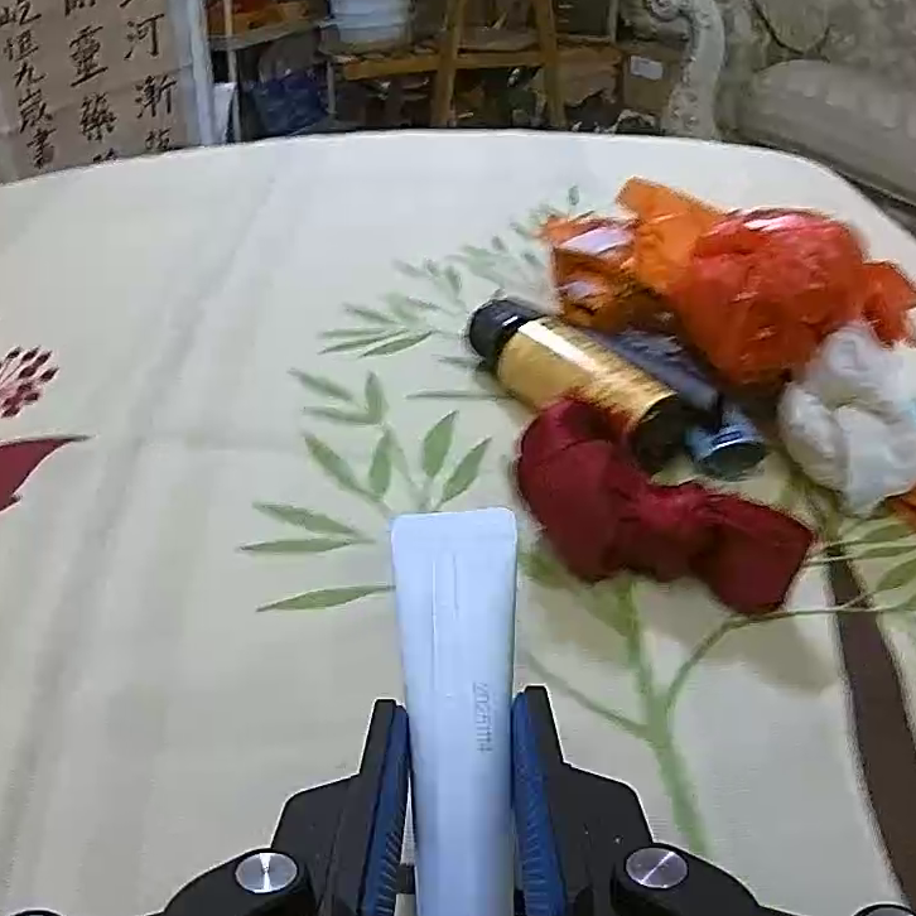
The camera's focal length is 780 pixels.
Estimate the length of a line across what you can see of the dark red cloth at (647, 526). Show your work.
True size ≈ 6.9 cm
Edge pixels: (517, 454), (782, 601)
Apparent size = √((782 - 517)² + (601 - 454)²) = 303 px
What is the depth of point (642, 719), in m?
0.151
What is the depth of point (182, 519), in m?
0.188
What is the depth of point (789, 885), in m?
0.125
